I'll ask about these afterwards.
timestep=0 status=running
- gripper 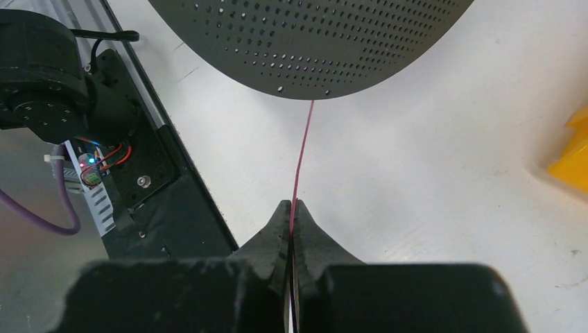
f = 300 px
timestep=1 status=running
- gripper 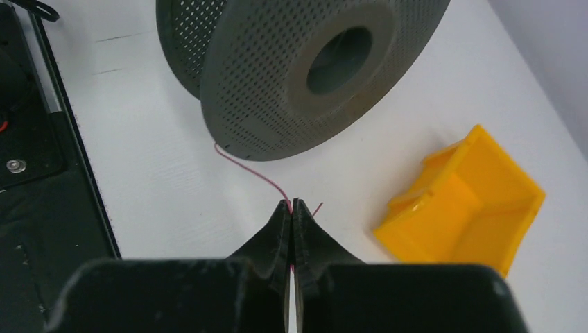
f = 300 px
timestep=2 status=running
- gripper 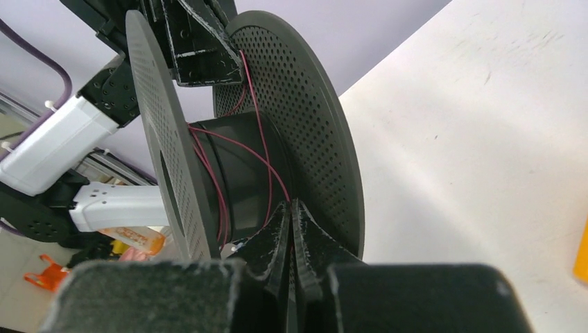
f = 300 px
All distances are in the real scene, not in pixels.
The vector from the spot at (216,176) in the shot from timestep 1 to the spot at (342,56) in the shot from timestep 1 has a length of 0.197 m.
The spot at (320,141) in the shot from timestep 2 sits 0.145 m from the camera.
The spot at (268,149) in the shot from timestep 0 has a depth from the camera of 0.300 m.
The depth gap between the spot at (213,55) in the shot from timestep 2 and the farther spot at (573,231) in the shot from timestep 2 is 0.063 m.
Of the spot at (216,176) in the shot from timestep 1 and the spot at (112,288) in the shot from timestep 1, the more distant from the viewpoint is the spot at (216,176) in the shot from timestep 1.
